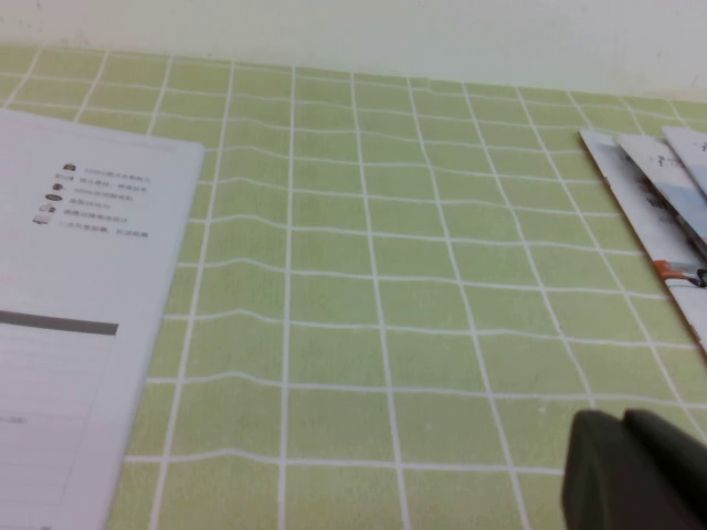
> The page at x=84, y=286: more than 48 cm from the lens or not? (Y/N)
N
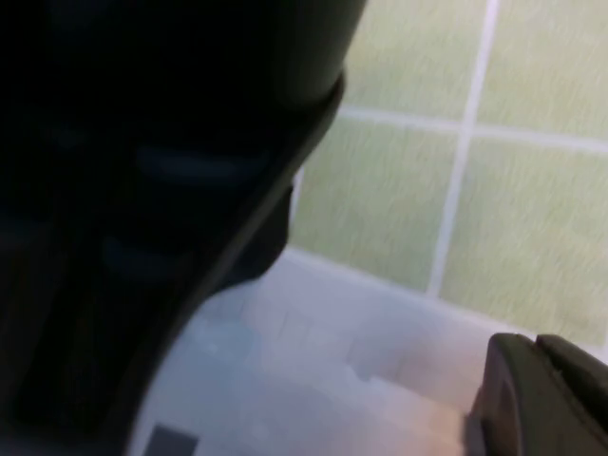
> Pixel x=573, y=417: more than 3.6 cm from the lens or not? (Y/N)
Y
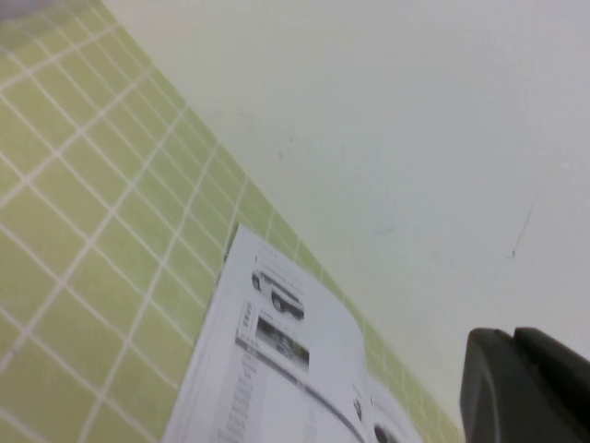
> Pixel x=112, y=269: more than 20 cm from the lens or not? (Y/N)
Y
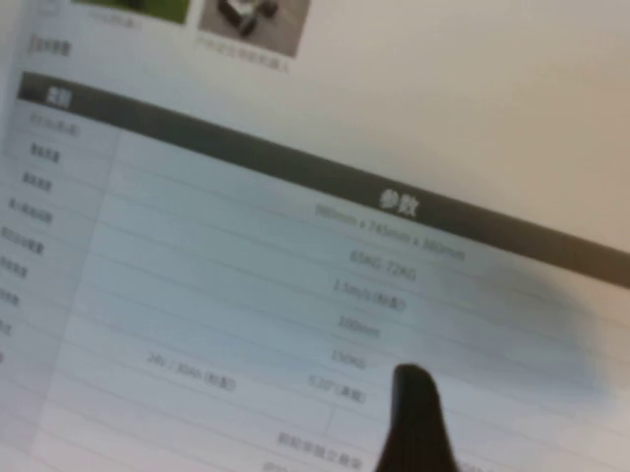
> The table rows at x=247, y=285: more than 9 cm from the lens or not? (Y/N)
Y
